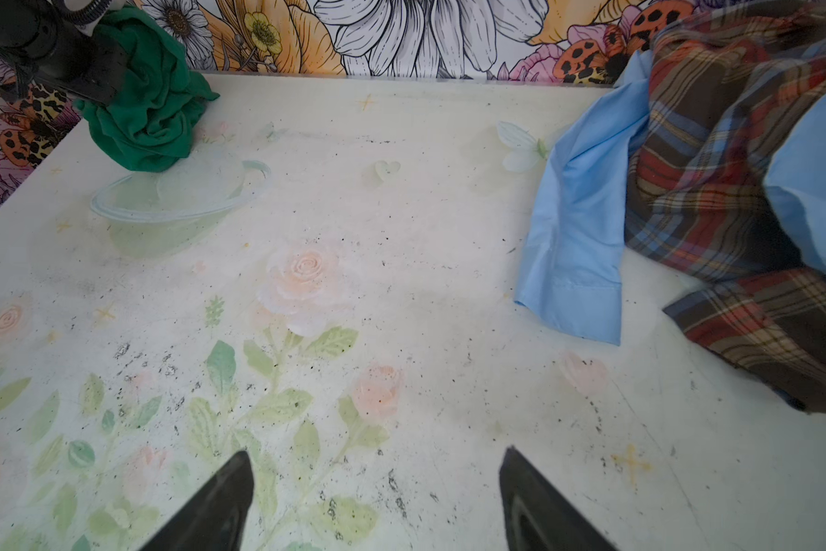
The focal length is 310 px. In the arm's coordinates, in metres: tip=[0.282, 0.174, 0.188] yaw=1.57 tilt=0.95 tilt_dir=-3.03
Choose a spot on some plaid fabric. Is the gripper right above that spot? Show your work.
Plaid fabric: at (740, 61)
Spot straight below the gripper: (408, 460)
Gap right in the picture ~ 0.286 m
Gap up in the picture ~ 0.265 m
Picture right, in the arm's axes = (cos(yaw), sin(yaw)) = (cos(1.57), sin(1.57)) = (0.001, 1.000)
Picture up, in the arm's axes = (-sin(yaw), cos(yaw)) = (-1.000, 0.001)
Move = gap right * picture right + gap up * picture up = 0.286 * (0.001, 1.000) + 0.265 * (-1.000, 0.001) = (-0.265, 0.286) m
New position = tip + move = (0.282, 0.174) + (-0.265, 0.286) = (0.017, 0.460) m
Distance to move = sqrt((-0.265)**2 + 0.286**2) = 0.390 m
Lined up (within 0.02 m)? 0.390 >= 0.02, so no
